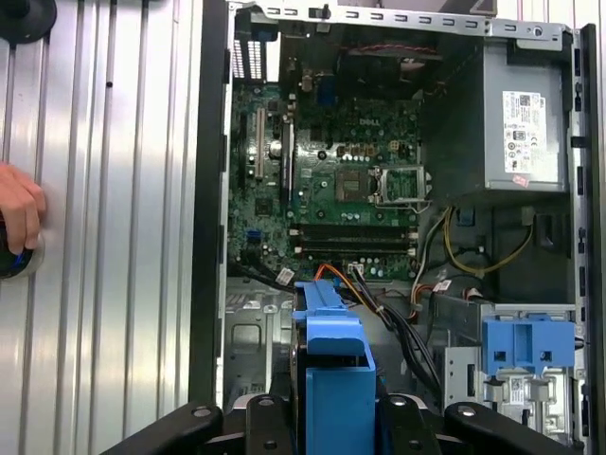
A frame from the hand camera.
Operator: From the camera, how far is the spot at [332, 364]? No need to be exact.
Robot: 12 centimeters
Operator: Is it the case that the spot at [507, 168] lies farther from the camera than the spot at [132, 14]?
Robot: nope
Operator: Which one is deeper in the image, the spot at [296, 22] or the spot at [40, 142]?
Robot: the spot at [40, 142]
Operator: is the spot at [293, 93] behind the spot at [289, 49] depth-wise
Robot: yep
